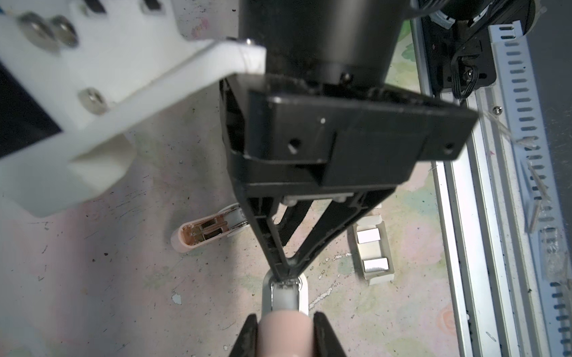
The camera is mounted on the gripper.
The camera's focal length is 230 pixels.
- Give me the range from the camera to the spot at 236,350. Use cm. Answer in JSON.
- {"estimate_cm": 7.0}
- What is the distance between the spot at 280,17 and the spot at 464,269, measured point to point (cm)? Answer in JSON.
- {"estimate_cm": 30.7}
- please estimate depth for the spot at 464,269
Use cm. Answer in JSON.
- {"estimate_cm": 25.1}
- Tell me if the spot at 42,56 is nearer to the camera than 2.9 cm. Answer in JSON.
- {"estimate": false}
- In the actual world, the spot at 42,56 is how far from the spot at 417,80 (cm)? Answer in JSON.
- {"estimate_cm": 32.9}
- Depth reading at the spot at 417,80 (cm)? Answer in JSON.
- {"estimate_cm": 28.6}
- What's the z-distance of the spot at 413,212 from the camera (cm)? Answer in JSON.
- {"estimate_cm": 26.1}
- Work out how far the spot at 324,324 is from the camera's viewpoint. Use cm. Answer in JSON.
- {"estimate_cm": 8.2}
